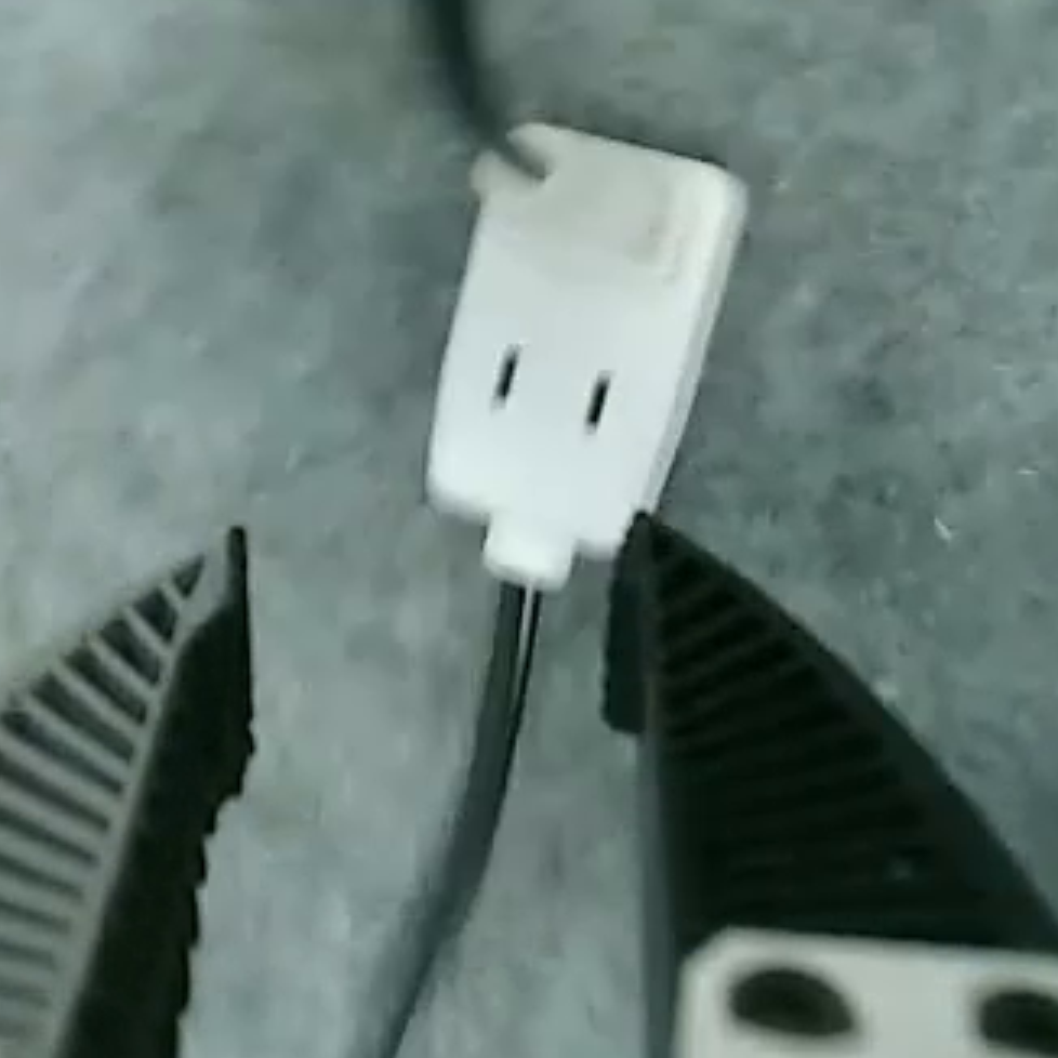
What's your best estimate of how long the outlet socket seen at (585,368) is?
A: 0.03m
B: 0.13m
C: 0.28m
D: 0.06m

D

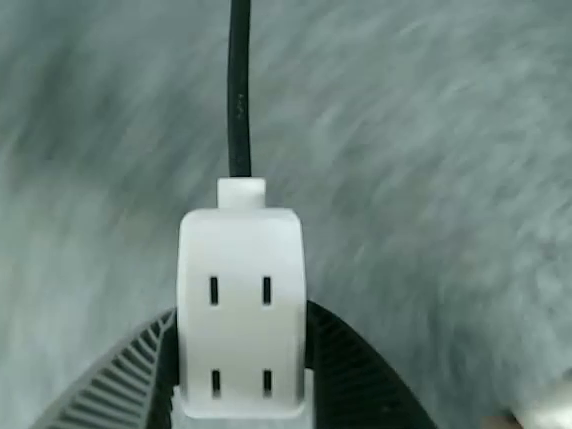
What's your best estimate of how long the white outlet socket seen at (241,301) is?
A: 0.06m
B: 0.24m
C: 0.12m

A

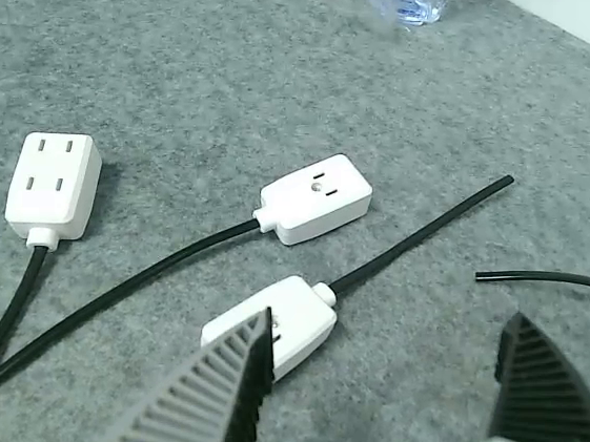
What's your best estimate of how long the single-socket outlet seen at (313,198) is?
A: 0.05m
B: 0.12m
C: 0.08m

A

